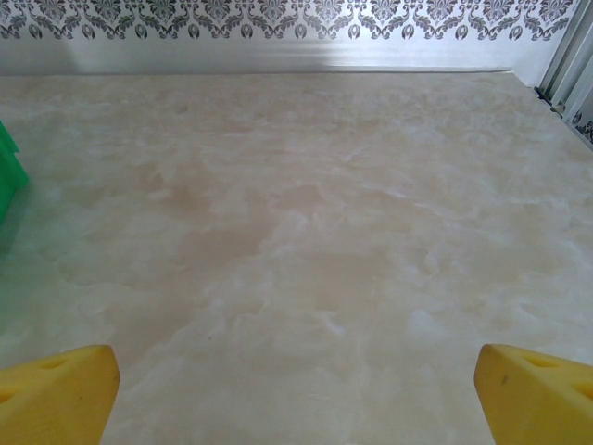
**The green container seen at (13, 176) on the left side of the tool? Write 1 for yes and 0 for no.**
1

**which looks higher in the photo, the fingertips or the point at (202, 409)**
The fingertips.

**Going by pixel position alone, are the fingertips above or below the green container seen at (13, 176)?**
Below.

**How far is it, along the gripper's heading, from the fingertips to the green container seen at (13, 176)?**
~0.193 m.

